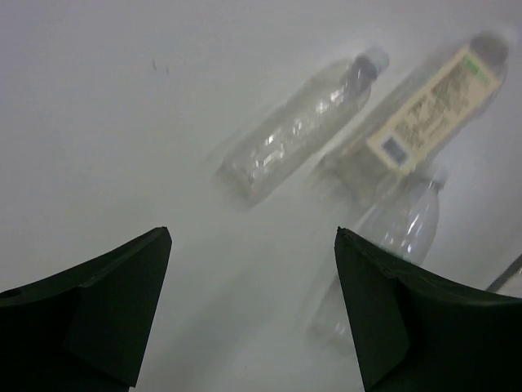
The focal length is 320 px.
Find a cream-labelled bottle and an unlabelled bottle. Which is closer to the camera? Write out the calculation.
Cream-labelled bottle: at (432, 115), depth ~ 30.9 cm
Unlabelled bottle: at (298, 134), depth ~ 38.2 cm
Comparison: 30.9 < 38.2
Answer: cream-labelled bottle
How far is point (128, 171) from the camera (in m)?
0.378
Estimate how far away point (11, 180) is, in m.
0.375
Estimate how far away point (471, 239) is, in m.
0.391
